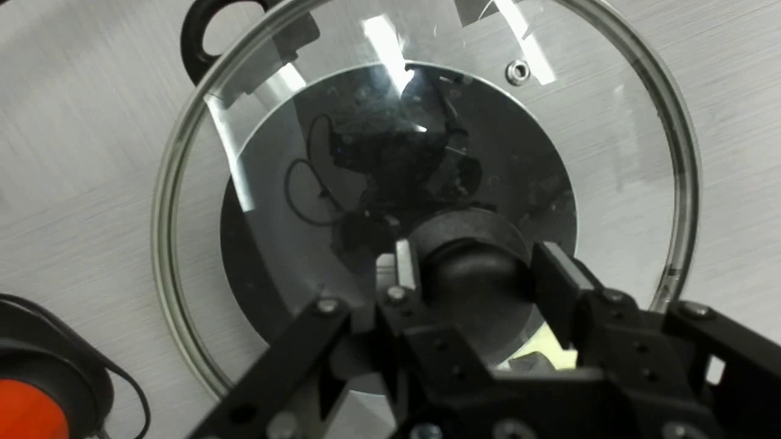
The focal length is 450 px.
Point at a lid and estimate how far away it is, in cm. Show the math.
Position in the image: (383, 113)
Edge pixels: (154, 217), (686, 114)
Span in the image = sqrt((686 - 154)^2 + (217 - 114)^2) = 542 px
Actual span ≈ 24.6 cm
Depth = focal length * actual span / span in the image = 450 * 24.6 / 542 = 20.4 cm
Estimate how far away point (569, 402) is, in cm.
9.0
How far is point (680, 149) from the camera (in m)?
0.212
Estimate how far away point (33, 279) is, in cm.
42.2
